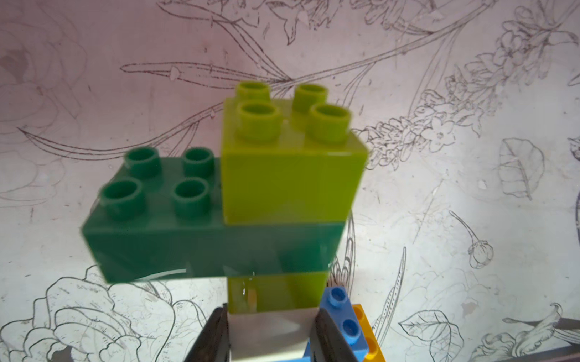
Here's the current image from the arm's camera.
In this image, the depth of point column 525, row 292 is roughly twenty centimetres.
Of the pair point column 253, row 3 and point column 450, row 279, the one farther out is point column 450, row 279.
Seen from the camera, point column 65, row 194 lies at a depth of eleven centimetres.
Seen from the camera, point column 383, row 271 lies at a depth of seventeen centimetres.
From the viewpoint of this photo, point column 39, row 71 is ten centimetres away.
Point column 109, row 151 has a depth from the camera of eleven centimetres.
